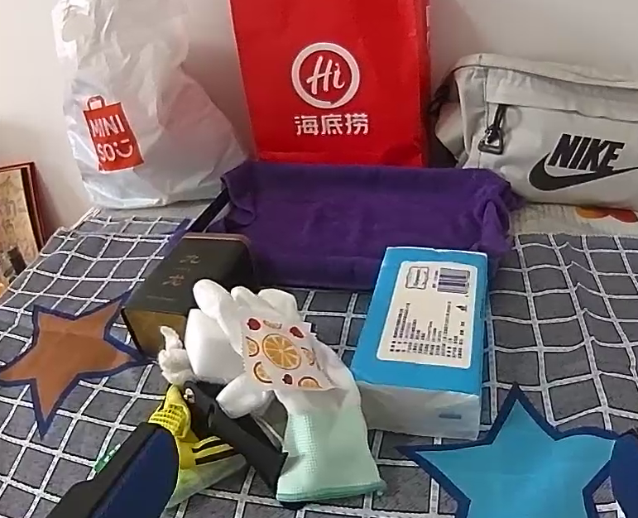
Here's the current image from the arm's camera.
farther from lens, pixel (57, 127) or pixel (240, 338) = pixel (57, 127)
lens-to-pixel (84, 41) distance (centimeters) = 54.5
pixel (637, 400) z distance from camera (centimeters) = 32.7
